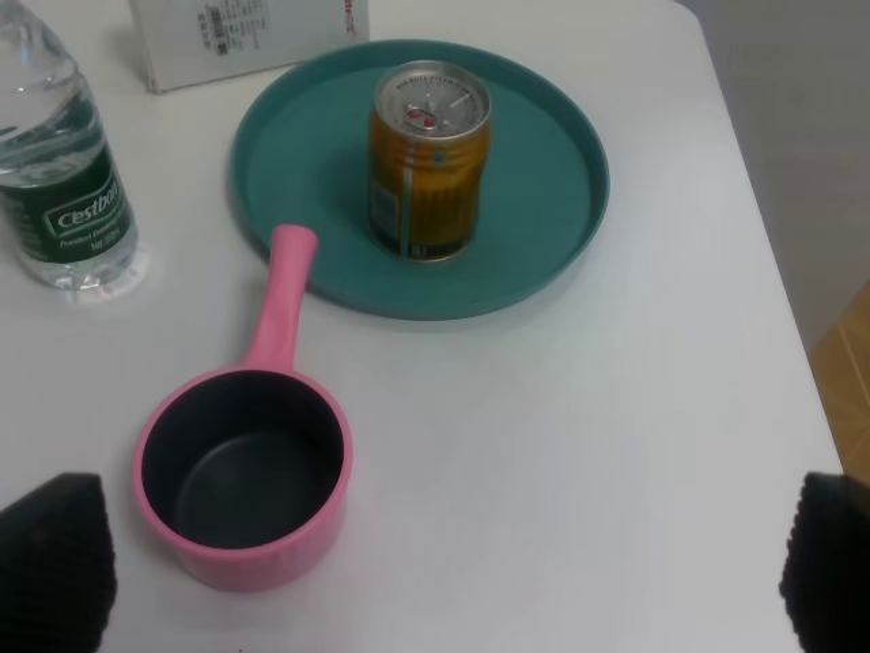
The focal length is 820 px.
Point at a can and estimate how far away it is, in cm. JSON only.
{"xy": [428, 162], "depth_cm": 40.8}
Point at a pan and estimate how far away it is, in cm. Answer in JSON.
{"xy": [246, 476], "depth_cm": 38.2}
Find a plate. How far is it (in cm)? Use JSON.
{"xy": [292, 151], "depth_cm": 51.4}
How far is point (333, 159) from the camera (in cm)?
51.3
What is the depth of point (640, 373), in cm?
43.8
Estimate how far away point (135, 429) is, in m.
0.398
